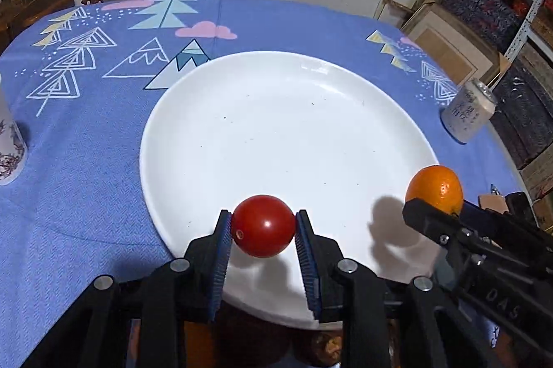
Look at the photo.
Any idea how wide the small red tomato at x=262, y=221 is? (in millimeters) 28 millimeters
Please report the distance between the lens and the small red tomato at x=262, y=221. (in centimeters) 10.4 centimeters
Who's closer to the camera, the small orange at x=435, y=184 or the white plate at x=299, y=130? The small orange
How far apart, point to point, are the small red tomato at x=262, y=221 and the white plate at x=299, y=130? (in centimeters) 14.4 centimeters
